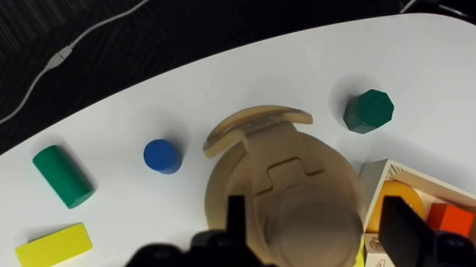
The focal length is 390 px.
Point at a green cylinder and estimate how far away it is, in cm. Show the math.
Pixel: (63, 177)
Opposite edges: (43, 149), (83, 200)
Size in pixels = √((83 − 43)² + (200 − 149)²) = 65 px
Real size ≈ 6.5 cm
Depth = focal length × real size ÷ size in pixels = 390 × 6.5 ÷ 65 = 39.0 cm
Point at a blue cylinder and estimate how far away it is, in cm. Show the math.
Pixel: (163, 156)
Opposite edges: (163, 139), (163, 173)
Size in pixels = 173 − 139 = 34 px
Real size ≈ 3.1 cm
Depth = focal length × real size ÷ size in pixels = 390 × 3.1 ÷ 34 = 35.6 cm
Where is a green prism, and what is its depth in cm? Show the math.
Pixel: (371, 111)
Opposite edges: (344, 121), (391, 101)
Size in pixels = √((391 − 344)² + (121 − 101)²) = 51 px
Real size ≈ 5.1 cm
Depth = focal length × real size ÷ size in pixels = 390 × 5.1 ÷ 51 = 39.0 cm
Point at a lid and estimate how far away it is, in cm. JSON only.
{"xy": [314, 231], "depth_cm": 16.1}
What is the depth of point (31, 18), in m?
1.210
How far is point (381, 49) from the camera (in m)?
0.436
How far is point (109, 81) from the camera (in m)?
1.218
